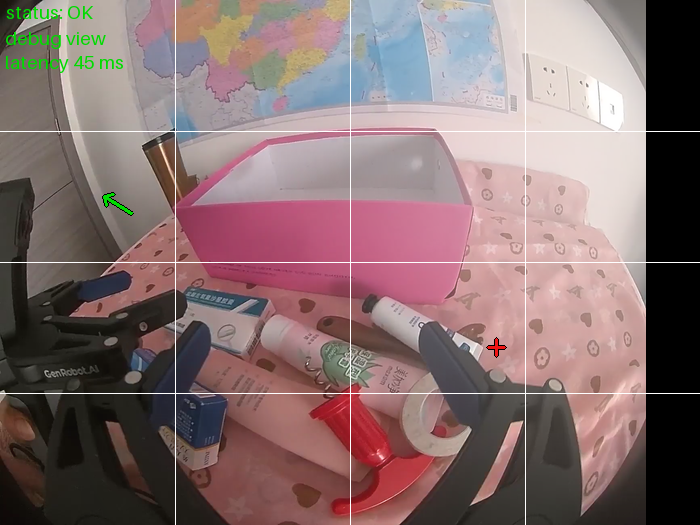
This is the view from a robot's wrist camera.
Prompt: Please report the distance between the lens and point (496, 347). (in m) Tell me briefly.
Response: Somewhere near 0.177 m.

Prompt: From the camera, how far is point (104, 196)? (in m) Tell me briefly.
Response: Approximately 0.984 m.

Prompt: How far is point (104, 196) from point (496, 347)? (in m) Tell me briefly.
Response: 1.603 m or so.

